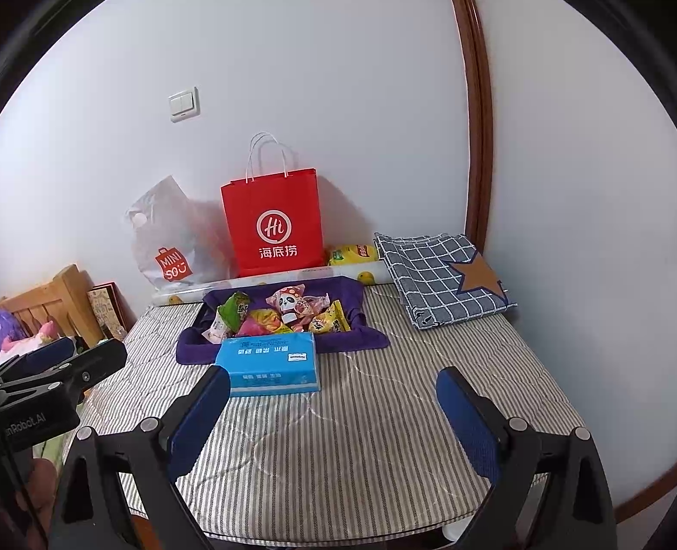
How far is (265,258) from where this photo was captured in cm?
64.7

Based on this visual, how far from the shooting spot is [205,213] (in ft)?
2.20

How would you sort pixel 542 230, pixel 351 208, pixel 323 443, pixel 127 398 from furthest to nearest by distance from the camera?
pixel 351 208 > pixel 542 230 > pixel 127 398 > pixel 323 443

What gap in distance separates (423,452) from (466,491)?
82 mm

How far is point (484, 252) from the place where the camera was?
736 mm

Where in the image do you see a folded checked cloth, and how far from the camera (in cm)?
[441, 279], 57.9 cm

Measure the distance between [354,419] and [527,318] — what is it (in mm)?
518

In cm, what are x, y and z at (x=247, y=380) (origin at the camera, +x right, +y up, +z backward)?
(-13.0, -14.9, -34.0)

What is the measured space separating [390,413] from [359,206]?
0.55 m

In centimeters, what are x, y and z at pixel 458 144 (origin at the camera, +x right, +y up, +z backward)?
(34.4, 38.1, -64.1)

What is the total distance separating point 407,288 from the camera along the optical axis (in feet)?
1.74

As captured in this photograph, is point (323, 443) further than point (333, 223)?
No

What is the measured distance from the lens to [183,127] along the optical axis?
543 millimetres

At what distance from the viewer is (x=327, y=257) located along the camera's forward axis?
69.9cm

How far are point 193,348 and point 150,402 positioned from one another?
133 mm

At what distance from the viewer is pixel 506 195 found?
1.900 ft

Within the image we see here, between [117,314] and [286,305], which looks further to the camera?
[117,314]

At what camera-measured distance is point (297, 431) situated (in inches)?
12.05
